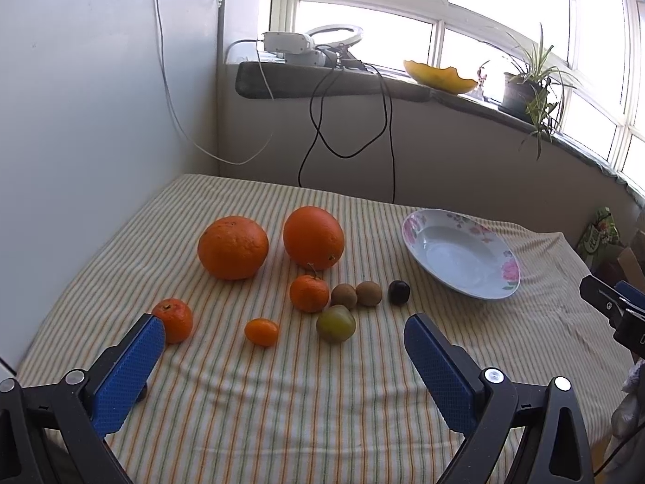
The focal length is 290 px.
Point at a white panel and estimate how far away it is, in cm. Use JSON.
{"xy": [59, 110], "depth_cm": 20.0}
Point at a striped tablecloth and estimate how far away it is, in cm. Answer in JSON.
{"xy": [291, 416], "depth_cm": 17.6}
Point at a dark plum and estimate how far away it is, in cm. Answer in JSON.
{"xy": [399, 292], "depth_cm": 26.8}
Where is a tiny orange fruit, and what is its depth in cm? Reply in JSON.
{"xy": [262, 332], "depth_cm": 22.2}
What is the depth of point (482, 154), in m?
0.530
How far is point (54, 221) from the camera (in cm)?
22.7
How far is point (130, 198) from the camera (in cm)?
36.3
